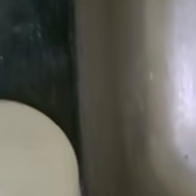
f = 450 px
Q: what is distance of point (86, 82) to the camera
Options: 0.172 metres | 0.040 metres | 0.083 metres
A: 0.172 metres
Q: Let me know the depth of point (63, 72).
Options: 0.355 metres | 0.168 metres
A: 0.168 metres
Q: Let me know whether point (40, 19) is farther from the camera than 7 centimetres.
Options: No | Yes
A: Yes
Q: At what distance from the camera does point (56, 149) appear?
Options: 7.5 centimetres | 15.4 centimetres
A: 15.4 centimetres
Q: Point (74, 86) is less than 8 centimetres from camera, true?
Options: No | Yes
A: No
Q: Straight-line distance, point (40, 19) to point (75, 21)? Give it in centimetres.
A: 1.3 centimetres
